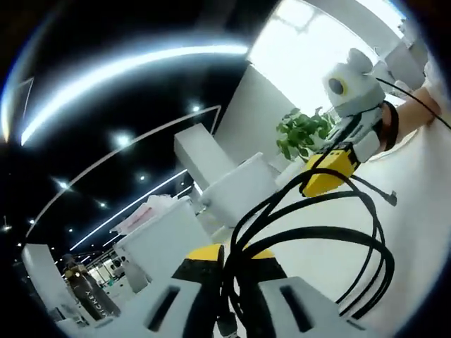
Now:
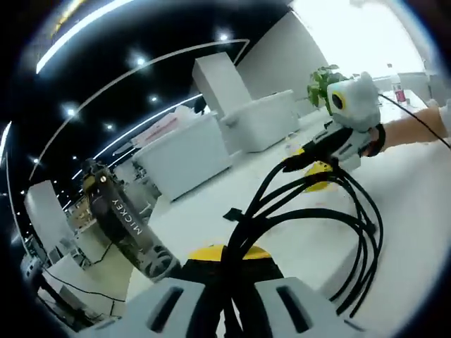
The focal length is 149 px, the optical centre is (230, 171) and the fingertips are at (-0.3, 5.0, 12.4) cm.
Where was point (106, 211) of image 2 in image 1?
[83, 297]
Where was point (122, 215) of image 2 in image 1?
[94, 304]
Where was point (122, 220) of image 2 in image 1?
[95, 307]
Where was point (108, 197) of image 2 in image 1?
[82, 288]
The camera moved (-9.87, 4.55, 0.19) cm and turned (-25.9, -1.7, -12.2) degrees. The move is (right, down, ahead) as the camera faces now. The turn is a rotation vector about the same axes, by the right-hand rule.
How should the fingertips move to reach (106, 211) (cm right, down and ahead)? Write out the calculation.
In image 1: (83, 297)
Lens distortion: too large to triangulate
Depth ≈ 14.0 cm
Right of the camera ≈ -16.3 cm
Down from the camera ≈ 5.3 cm
Offset = (right, down, depth) − fingertips = (-16.3, 5.3, 14.0) − (-0.3, 5.0, 12.4) = (-16.0, 0.3, 1.6) cm
Is that point where the fingertips would close? no
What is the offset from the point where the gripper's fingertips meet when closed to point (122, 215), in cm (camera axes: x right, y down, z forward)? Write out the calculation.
In image 1: (94, 304)
Lens distortion: too large to triangulate
Depth ≈ 14.4 cm
Right of the camera ≈ -13.4 cm
Down from the camera ≈ 5.5 cm
Offset = (right, down, depth) − fingertips = (-13.4, 5.5, 14.4) − (-0.3, 5.0, 12.4) = (-13.1, 0.5, 2.0) cm
Is that point where the fingertips would close? no
